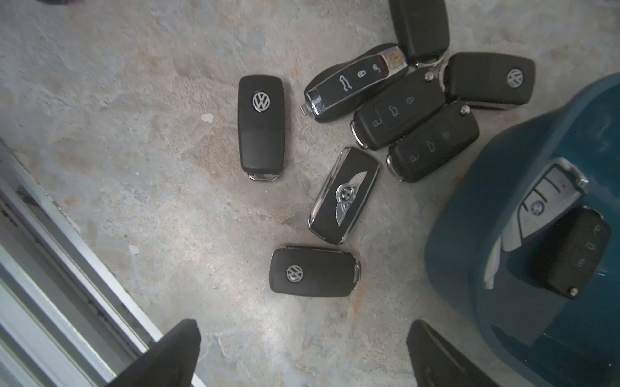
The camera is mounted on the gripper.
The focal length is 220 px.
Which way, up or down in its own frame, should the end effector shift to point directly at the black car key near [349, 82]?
Up.
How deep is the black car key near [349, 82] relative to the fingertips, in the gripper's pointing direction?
About 115 millimeters.
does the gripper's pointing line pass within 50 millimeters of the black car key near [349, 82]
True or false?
False.
